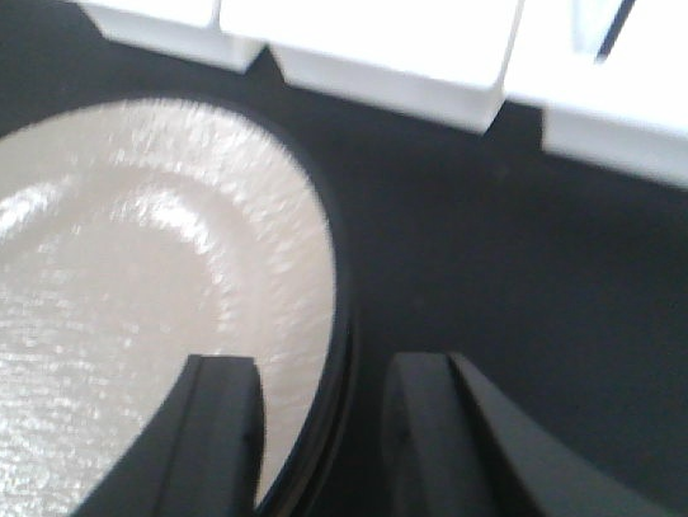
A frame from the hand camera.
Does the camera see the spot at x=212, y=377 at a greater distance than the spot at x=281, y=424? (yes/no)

no

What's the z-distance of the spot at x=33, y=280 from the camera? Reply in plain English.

About 268 mm.

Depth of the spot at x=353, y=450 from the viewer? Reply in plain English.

The spot at x=353, y=450 sits about 259 mm away.

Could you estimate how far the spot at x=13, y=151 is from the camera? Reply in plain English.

The depth is 276 mm.

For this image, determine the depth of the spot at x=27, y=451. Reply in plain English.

It's roughly 229 mm from the lens.

